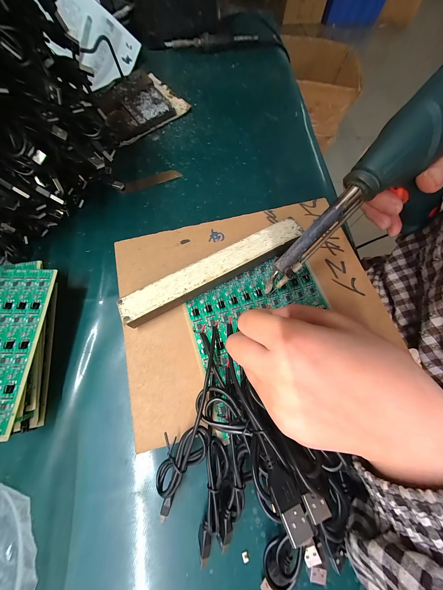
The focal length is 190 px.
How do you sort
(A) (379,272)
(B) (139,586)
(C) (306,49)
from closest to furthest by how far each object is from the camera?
(B) (139,586)
(A) (379,272)
(C) (306,49)

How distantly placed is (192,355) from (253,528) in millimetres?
158

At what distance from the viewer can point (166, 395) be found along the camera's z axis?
0.565ft

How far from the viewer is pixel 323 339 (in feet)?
0.34

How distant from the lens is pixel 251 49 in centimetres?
39.6

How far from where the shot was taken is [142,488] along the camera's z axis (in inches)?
7.03

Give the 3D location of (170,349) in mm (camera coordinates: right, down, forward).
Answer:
(-48, 52, 184)

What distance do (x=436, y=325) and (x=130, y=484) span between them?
31.4 centimetres

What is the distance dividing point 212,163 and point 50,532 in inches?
18.54

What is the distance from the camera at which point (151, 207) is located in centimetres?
27.8

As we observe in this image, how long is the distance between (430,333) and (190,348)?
0.22 meters

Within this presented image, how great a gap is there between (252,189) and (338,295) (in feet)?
0.65

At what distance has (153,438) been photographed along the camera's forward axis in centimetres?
16.3

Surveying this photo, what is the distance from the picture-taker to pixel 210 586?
158mm

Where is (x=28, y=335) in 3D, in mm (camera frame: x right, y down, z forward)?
(-184, 39, 186)

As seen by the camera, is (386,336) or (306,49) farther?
(306,49)

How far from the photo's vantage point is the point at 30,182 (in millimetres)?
205

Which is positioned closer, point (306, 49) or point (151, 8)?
point (151, 8)

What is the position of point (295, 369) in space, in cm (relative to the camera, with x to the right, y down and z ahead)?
(4.0, 4.0, 10.6)

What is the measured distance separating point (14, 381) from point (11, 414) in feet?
0.09

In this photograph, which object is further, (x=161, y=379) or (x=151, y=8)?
(x=151, y=8)

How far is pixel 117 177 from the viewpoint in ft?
0.95

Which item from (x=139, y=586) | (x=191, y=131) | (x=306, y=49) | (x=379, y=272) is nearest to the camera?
(x=139, y=586)
